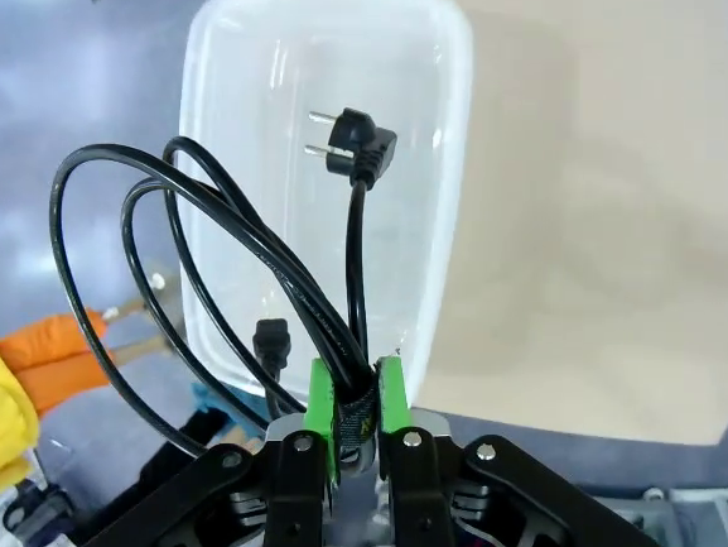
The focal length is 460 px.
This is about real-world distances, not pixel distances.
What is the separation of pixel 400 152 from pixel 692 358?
0.358 metres

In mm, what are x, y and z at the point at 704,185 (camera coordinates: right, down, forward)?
(307, -79, 325)

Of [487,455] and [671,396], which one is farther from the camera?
[671,396]

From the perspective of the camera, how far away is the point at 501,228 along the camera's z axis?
1.297 feet

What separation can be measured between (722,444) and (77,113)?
285.8 centimetres

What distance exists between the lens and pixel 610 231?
36.7 cm

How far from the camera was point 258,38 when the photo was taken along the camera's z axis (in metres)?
0.350

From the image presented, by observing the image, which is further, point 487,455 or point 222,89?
point 222,89

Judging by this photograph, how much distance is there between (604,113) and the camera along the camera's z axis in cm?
33.7

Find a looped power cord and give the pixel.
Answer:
[355,248]

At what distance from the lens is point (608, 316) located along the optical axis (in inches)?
15.35

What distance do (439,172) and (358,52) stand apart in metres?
0.161

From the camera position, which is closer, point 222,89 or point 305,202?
point 222,89

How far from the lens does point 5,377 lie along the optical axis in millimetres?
1008

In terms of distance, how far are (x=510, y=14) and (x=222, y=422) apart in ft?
5.309

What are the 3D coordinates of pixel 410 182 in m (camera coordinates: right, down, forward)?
(0.042, -0.081, 0.400)

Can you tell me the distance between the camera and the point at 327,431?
0.111 metres

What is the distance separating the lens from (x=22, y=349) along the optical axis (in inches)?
45.10
